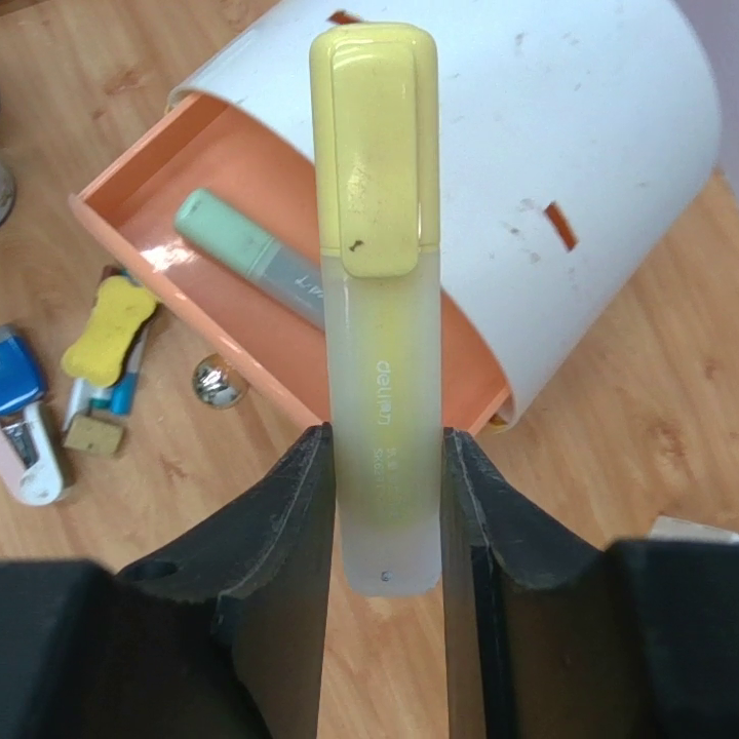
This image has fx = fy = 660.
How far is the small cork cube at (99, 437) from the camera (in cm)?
40.3
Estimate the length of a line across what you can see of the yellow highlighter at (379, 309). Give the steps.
True size ≈ 2.3 cm
Edge pixels: (325, 311), (439, 308)
Size in pixels = √((439 − 325)² + (311 − 308)²) = 114 px
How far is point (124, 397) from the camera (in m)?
0.451
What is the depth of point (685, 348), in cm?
53.3
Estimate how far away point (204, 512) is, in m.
0.462
